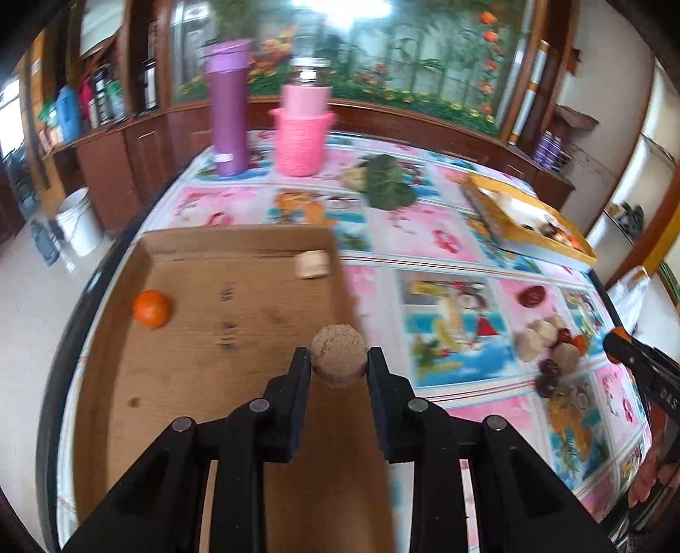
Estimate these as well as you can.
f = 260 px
Which of the cardboard tray at (179, 366) or the spot at pixel (351, 230) is the shorter distance from the camera? Tell me briefly.
The cardboard tray at (179, 366), I think.
Depth order question: does the purple bottle at (230, 106) come after the spot at pixel (128, 388) going away from the camera?
Yes
Is the distance from the camera to the spot at pixel (260, 133) greater than the distance to the pink-sleeved jar at (303, 128)?
Yes
what depth is the spot at pixel (301, 211) at
Tell me briefly.
Somewhere near 31.9 centimetres.
What's the depth to the spot at pixel (412, 478)? Tell me briefly.
Roughly 14.3 centimetres from the viewpoint.
Has the spot at pixel (189, 118) got more than 48 centimetres of space between it and the camera?
Yes
